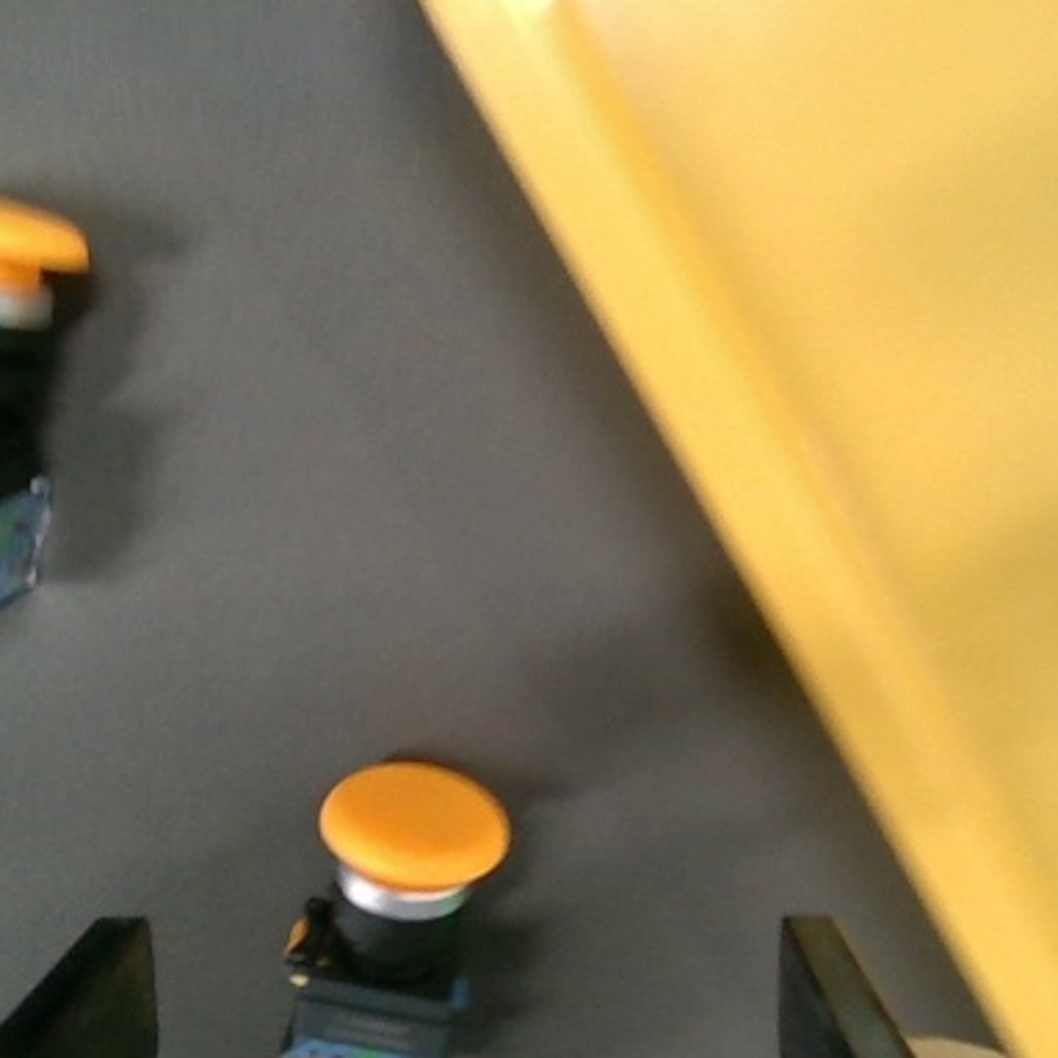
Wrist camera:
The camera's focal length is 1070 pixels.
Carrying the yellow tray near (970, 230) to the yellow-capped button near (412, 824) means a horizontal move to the left in the frame.
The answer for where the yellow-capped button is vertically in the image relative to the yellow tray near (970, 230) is down.
